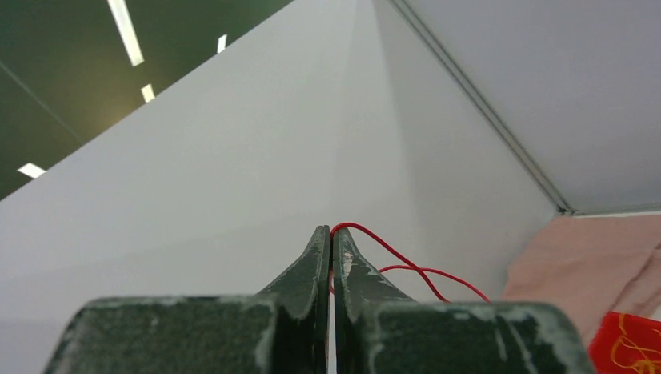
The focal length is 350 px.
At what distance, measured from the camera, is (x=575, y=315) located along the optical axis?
68.2 cm

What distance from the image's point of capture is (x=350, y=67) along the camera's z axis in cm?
88.8

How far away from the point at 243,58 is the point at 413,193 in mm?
523

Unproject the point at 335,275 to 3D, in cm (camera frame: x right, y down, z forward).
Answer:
(0.1, 2.4, 9.4)

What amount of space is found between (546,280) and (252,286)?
684 mm

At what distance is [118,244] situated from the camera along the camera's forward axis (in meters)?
0.66

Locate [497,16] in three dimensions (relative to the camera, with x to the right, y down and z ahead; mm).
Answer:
(393, -402, 803)

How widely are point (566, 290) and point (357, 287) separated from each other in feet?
2.85

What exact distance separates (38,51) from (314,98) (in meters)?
2.31

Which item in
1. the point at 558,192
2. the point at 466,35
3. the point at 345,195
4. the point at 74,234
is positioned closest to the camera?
the point at 74,234

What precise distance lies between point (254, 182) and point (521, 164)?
0.78 metres

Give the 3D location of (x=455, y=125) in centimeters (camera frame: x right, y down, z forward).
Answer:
(35.2, -17.3, 96.4)

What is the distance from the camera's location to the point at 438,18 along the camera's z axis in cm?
91.2

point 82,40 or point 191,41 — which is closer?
point 82,40

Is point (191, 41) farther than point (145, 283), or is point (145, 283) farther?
point (191, 41)

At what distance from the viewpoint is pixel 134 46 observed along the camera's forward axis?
255.5cm

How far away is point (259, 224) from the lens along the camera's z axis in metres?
0.75

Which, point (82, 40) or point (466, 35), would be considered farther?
point (82, 40)

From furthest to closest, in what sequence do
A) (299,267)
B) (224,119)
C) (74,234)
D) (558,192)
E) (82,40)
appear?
(82,40), (558,192), (224,119), (74,234), (299,267)

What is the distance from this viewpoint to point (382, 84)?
2.985 ft

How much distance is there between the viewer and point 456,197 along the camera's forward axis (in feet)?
3.03

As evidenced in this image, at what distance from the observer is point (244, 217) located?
74.1 centimetres

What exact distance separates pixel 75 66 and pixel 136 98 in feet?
1.73
